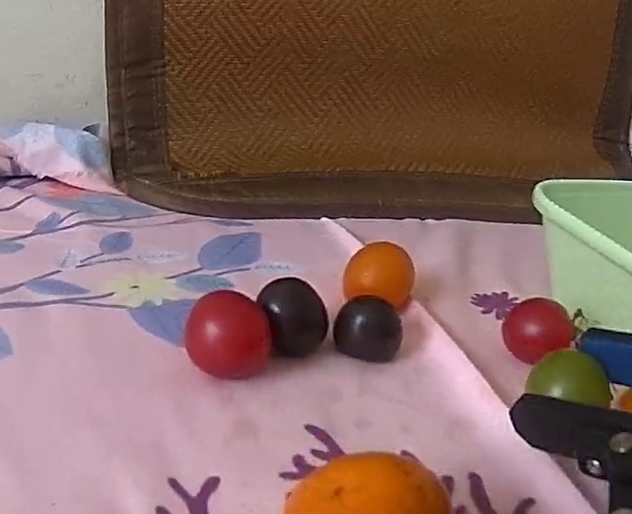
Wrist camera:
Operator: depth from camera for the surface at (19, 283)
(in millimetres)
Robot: 287 millimetres
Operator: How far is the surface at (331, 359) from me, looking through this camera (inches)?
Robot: 10.3 inches
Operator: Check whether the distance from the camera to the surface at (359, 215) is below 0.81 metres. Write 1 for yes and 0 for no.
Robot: 1
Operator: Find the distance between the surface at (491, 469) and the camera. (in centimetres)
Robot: 21.7 centimetres
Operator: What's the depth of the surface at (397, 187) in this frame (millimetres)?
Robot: 435 millimetres
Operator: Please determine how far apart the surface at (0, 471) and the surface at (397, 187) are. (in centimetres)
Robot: 30.3 centimetres
